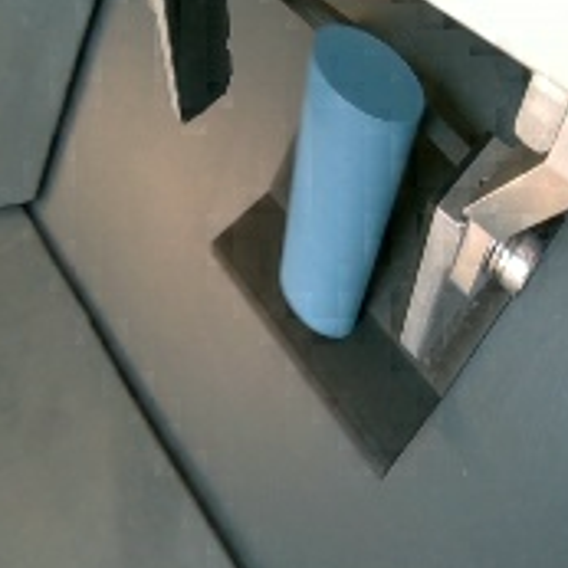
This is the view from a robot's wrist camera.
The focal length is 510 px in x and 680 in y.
How far away does the spot at pixel 559,316 sit from the point where this was shot? Use a full sentence.
The distance from the camera to the spot at pixel 559,316 is 21.3 centimetres.
For the spot at pixel 418,93 and the spot at pixel 441,431, whose distance to the camera is larger? Use a full sentence.
Of the spot at pixel 418,93 and the spot at pixel 441,431, the camera is farther from the spot at pixel 441,431.
Estimate the camera's range to the spot at pixel 379,385. Use a full sentence.
The depth of the spot at pixel 379,385 is 23.6 centimetres.
If I'm looking through this camera, how far away is the spot at pixel 480,224? Use a full sentence.
The range from the camera to the spot at pixel 480,224 is 8.9 centimetres.
Between the spot at pixel 441,431 and the spot at pixel 218,418, how far is it? Use a full sentence.
The vector from the spot at pixel 218,418 to the spot at pixel 441,431 has a length of 13.7 centimetres.
Compared to the spot at pixel 218,418, how much farther from the lens is the spot at pixel 50,178? Use a full sentence.
The difference in camera distance, the spot at pixel 50,178 minus the spot at pixel 218,418, is 7.1 centimetres.
